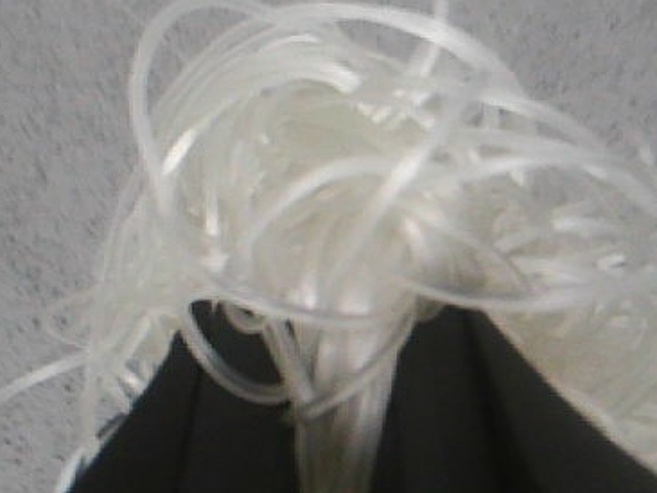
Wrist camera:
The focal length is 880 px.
hey which is further back, the spot at pixel (331, 63) or the spot at pixel (187, 43)
Tell me briefly.
=> The spot at pixel (187, 43) is deeper.
Tell me if the spot at pixel (85, 391) is nearer to the camera than 15 centimeters. Write 1 for yes and 0 for no.
=> 0
What's the camera depth reading for the spot at pixel (85, 260), in centimetres? Tell me briefly.
=> The depth is 32.5 centimeters.
Could you estimate how far the spot at pixel (350, 479) is from the camera, in centimetres? Tell me briefly.
=> Its depth is about 10.4 centimeters.
